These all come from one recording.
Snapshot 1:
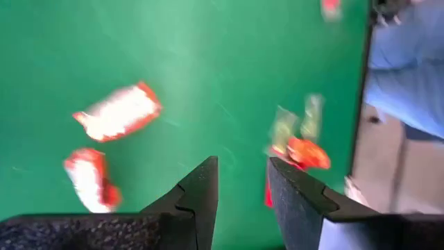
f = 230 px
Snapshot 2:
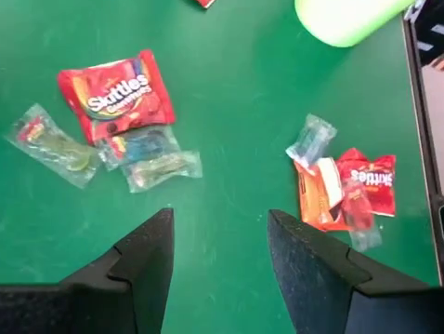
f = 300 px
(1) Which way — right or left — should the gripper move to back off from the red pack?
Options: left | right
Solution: right
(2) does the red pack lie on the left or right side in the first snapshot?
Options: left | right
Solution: left
